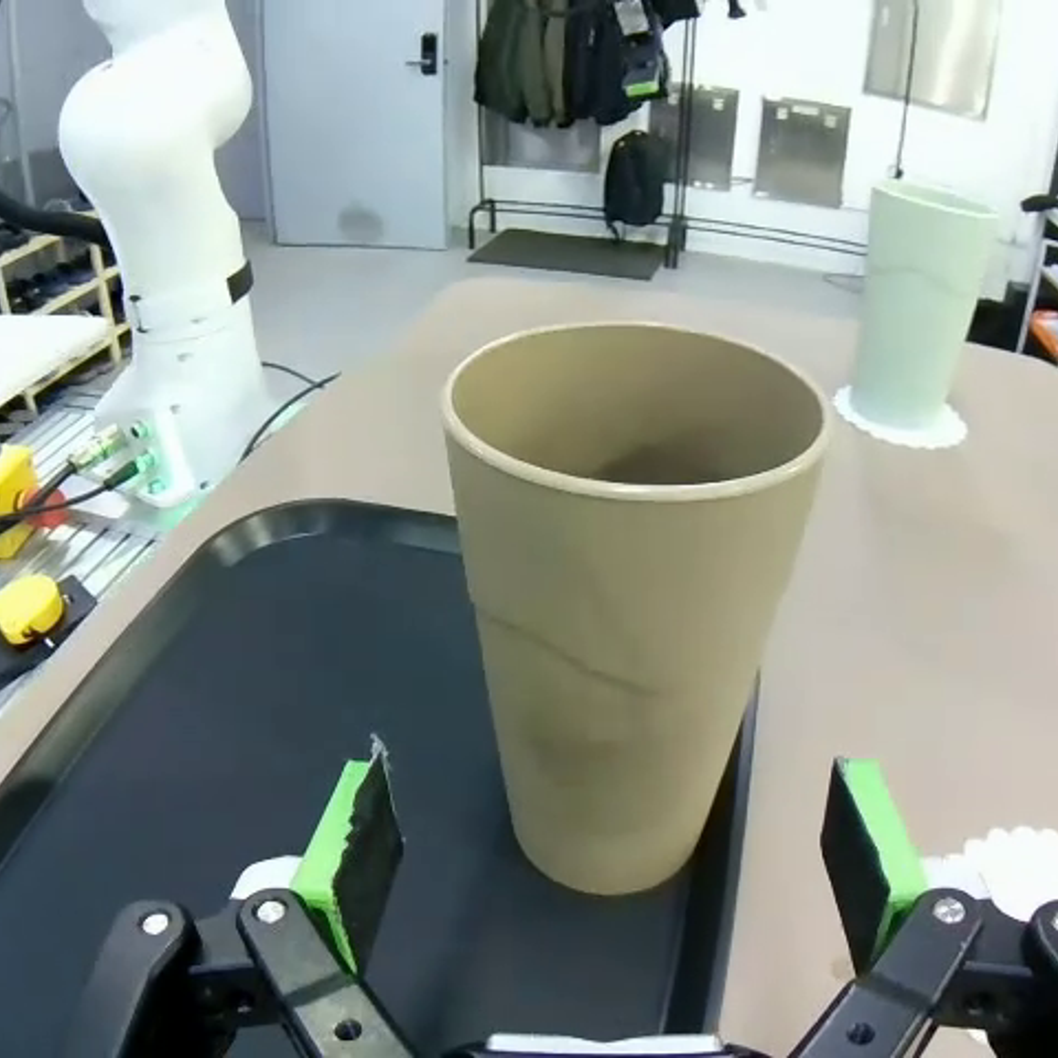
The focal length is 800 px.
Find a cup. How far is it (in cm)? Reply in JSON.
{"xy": [635, 461], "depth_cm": 22.4}
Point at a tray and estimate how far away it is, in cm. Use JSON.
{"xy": [316, 629], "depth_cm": 33.3}
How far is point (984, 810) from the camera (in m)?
0.268
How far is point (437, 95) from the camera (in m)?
3.246
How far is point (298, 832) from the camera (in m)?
0.252
